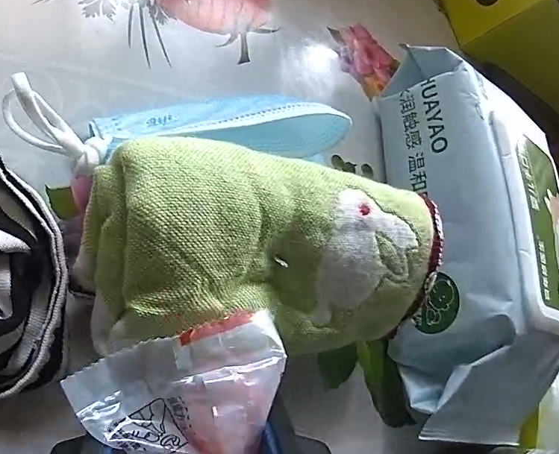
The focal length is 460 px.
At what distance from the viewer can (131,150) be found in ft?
0.315

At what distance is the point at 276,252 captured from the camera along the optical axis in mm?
121

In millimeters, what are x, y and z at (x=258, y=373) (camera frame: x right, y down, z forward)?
(-4, 34, 101)

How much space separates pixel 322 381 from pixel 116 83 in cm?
13.4

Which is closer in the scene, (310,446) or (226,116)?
(310,446)

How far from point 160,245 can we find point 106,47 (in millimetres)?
100

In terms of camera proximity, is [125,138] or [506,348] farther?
[506,348]

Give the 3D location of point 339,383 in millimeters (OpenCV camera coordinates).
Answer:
(25, 60, 173)

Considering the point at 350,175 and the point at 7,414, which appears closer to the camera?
the point at 7,414

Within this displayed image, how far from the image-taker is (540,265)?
0.161 m

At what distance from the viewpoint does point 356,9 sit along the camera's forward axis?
257mm

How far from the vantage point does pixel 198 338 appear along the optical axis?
0.099m

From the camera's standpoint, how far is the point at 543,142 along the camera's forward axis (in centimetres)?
22.0

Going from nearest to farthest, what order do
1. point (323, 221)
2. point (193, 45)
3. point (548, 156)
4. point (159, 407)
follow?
point (159, 407), point (323, 221), point (193, 45), point (548, 156)

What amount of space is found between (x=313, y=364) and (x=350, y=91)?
5.28 inches

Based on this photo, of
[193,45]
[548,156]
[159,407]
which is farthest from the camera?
[548,156]

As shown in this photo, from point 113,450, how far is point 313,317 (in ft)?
0.231

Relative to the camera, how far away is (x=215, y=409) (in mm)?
95

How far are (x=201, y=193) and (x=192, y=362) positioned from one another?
0.124ft

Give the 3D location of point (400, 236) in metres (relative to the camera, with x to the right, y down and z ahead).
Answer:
(0.039, 0.002, 0.143)

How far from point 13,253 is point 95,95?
0.233 ft

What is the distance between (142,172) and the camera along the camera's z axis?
9.4cm

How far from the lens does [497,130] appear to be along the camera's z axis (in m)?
0.180
